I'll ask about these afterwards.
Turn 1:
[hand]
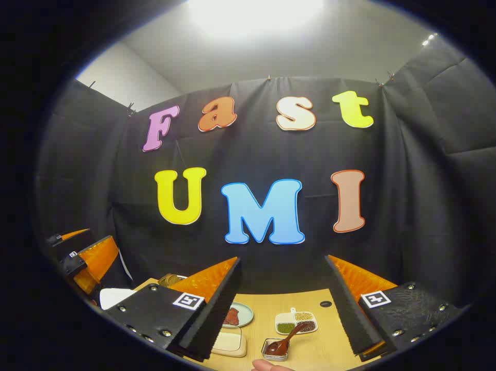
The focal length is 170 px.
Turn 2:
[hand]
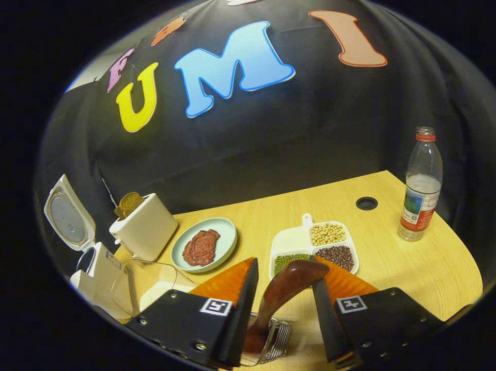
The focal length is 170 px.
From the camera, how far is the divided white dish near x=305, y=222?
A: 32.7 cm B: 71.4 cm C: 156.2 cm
A
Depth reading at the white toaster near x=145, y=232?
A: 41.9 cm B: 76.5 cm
A
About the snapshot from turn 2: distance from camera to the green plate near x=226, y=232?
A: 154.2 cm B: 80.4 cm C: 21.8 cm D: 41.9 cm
D
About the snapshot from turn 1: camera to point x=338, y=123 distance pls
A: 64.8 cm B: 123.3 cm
A
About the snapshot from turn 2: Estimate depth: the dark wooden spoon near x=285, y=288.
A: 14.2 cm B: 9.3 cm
B
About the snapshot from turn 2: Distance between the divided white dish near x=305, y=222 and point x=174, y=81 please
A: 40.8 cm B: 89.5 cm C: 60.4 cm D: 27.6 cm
C
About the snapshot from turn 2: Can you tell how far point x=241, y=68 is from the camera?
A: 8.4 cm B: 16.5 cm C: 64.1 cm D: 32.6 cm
D
